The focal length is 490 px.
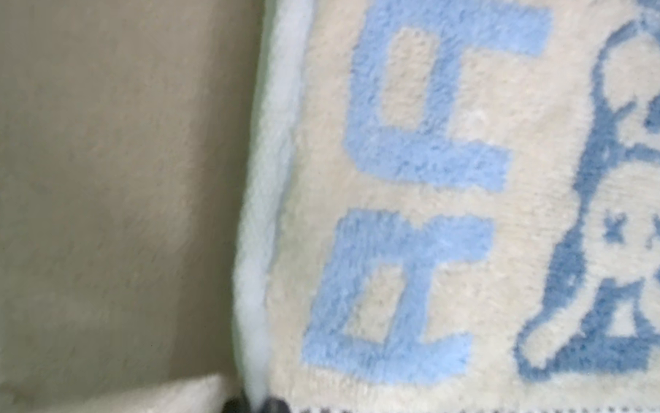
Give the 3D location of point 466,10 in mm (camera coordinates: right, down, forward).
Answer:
(26, -36, 96)

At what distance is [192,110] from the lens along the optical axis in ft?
0.296

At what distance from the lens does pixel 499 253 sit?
0.388 ft

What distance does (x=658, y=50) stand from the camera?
0.118 meters

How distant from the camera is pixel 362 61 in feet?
0.304

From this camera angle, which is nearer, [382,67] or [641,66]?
[382,67]

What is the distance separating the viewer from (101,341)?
9.8 cm

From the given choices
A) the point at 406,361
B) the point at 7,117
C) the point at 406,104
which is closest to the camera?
the point at 7,117

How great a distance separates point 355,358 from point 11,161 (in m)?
0.080

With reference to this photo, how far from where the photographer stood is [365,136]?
9.8 centimetres

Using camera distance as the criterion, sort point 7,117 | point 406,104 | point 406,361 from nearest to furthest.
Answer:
point 7,117
point 406,104
point 406,361

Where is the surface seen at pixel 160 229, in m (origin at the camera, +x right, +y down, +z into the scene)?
(-0.035, 0.004, 0.096)

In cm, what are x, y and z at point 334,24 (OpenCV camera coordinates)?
(0.0, -3.2, 8.9)

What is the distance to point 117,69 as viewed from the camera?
0.083 meters

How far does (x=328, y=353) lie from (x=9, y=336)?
6.5 centimetres

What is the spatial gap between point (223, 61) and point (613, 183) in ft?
0.308

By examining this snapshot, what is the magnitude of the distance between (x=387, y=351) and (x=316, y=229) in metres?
0.033

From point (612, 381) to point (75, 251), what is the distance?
0.458 ft

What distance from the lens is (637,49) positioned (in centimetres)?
11.5

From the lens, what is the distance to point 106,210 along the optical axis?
0.296ft

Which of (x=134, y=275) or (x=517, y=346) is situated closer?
(x=134, y=275)

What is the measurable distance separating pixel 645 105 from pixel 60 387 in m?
0.140
